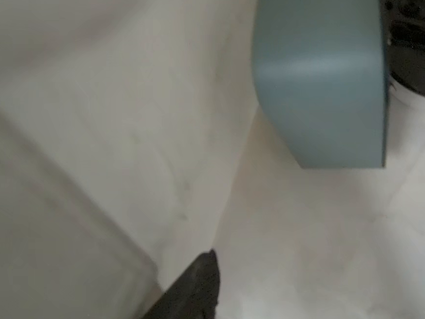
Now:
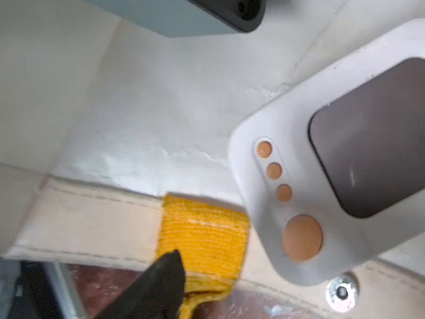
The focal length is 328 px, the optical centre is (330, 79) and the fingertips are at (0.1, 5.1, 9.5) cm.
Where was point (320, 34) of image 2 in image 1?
[409, 170]
